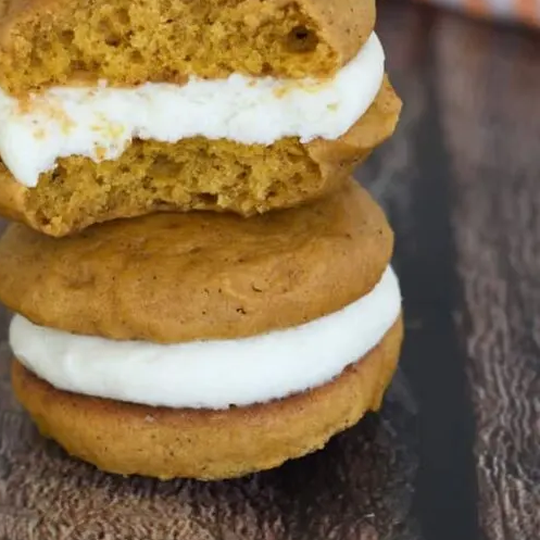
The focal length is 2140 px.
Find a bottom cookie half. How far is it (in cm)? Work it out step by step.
Pixel: (208, 428)
Opposite edges: (45, 435), (380, 402)
Size in pixels = sqrt((380 - 45)^2 + (435 - 402)^2) = 337 px
Physical size ≈ 5.5 cm
Distance = focal length * physical size / size in pixels = 2140 * 5.5 / 337 = 34.9 cm
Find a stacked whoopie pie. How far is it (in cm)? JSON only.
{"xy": [189, 189], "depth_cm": 34.9}
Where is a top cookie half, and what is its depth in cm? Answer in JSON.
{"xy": [176, 3], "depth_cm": 33.5}
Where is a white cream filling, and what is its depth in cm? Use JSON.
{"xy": [167, 112], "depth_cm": 34.1}
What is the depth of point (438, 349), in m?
0.392
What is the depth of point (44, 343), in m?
0.356
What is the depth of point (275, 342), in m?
0.345
